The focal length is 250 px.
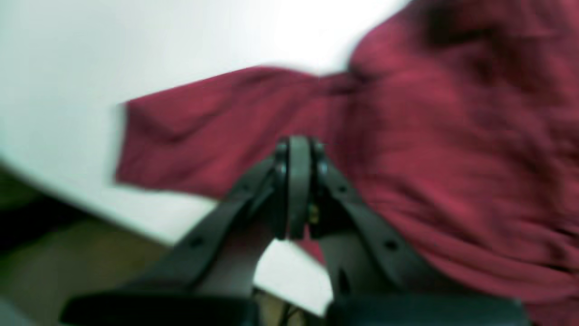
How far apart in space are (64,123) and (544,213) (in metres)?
0.385

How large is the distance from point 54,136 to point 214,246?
0.170 metres

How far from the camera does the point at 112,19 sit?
154mm

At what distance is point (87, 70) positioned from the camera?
156mm

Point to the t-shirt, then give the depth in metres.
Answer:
(406, 149), 0.199 metres

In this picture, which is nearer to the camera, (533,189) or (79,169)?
(79,169)

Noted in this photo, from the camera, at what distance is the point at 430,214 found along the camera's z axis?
0.207m

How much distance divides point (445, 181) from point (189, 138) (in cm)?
20.9

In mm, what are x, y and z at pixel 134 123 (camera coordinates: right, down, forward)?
(-109, -28, 167)

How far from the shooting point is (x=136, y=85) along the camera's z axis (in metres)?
0.162

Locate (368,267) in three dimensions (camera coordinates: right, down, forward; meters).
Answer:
(0.019, 0.026, 0.063)

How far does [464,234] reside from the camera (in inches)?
8.32

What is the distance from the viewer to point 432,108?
197 mm

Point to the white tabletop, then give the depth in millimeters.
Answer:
[90, 67], 156 millimeters

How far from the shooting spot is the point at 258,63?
0.167 meters

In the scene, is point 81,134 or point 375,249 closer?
point 375,249

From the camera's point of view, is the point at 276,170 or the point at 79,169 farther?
the point at 79,169

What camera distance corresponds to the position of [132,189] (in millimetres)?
175

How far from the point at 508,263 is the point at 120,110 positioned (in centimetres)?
33.6
